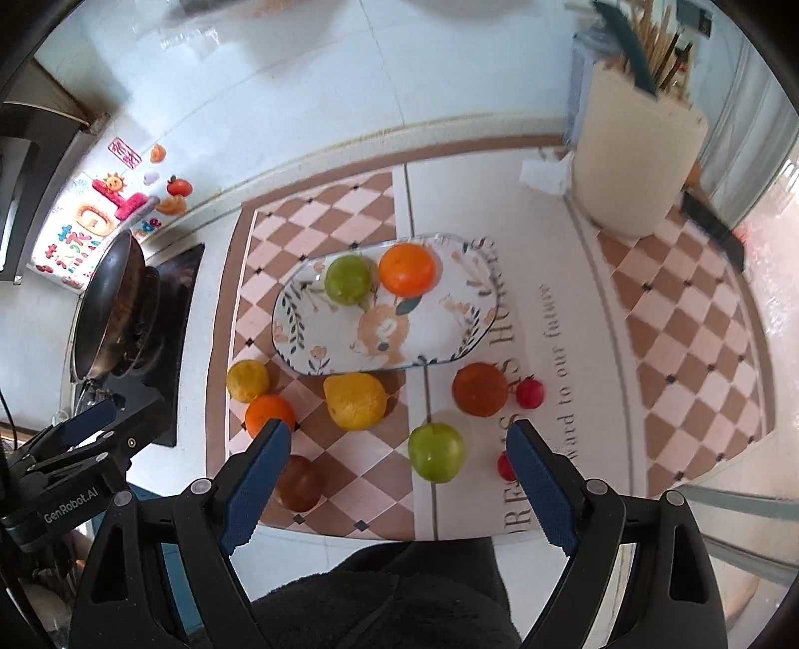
How wide does the hand have to open to take the yellow fruit @ 356,397?
A) 18 millimetres
B) 33 millimetres
C) 61 millimetres
C
What distance is the beige container from the camera at?
A) 246 millimetres
B) 370 millimetres
C) 109 millimetres
D) 164 millimetres
A
Find the distance between the beige container @ 619,174 and the yellow fruit @ 356,397.
A) 385 millimetres
B) 2466 millimetres
C) 716 millimetres
D) 1328 millimetres
A
From where the camera stands, is the plate or the yellow fruit @ 356,397 closer?
A) the plate
B) the yellow fruit
B
